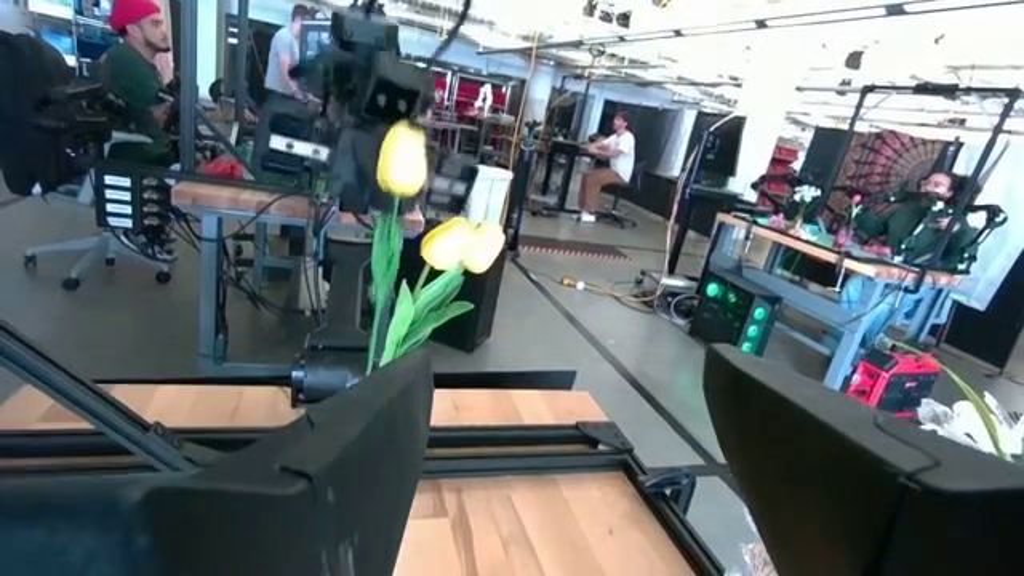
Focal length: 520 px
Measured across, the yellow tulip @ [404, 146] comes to 0.038 m.
